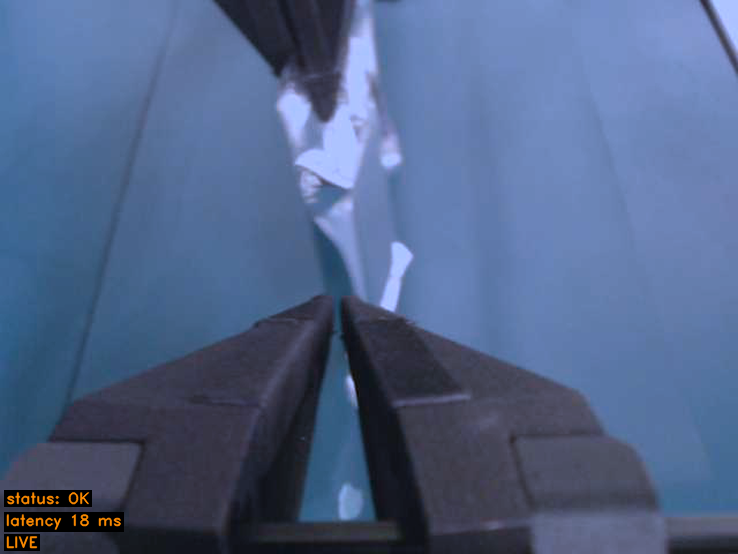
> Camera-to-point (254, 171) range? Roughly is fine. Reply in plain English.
Depth: 19 in.
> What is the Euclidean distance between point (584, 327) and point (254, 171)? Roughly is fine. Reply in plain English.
9 in or so.
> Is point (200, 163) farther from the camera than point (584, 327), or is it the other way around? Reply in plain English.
Point (200, 163) sits farther back.
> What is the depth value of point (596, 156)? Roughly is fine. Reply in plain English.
Point (596, 156) sits about 19 in away.
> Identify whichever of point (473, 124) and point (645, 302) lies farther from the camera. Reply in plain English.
That's point (473, 124).
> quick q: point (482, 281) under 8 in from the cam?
no
